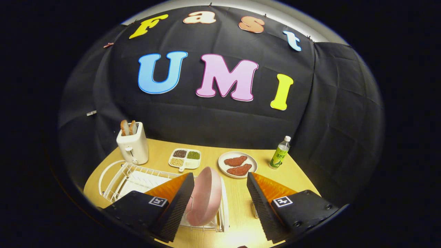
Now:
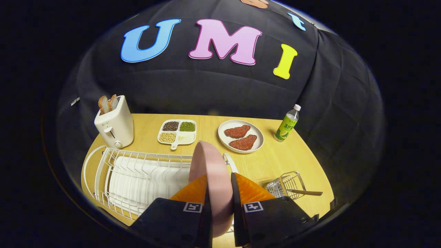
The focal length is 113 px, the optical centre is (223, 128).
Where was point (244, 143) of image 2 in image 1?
[239, 170]
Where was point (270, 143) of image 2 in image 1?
[264, 170]
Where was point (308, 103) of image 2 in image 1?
[307, 129]
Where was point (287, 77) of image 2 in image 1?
[284, 108]
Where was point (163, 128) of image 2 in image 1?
[173, 155]
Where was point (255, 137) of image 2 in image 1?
[250, 165]
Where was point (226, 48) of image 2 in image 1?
[227, 86]
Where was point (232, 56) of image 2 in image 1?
[232, 94]
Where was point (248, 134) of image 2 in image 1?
[245, 163]
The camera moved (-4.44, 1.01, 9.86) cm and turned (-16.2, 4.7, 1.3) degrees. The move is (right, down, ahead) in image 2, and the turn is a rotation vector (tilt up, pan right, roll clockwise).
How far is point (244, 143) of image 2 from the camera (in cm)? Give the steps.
Same point in image 1: (239, 170)
Lens distortion: too large to triangulate
Estimated depth ~ 43.3 cm
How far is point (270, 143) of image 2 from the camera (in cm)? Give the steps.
Same point in image 1: (264, 170)
Lens distortion: too large to triangulate
Estimated depth ~ 48.2 cm
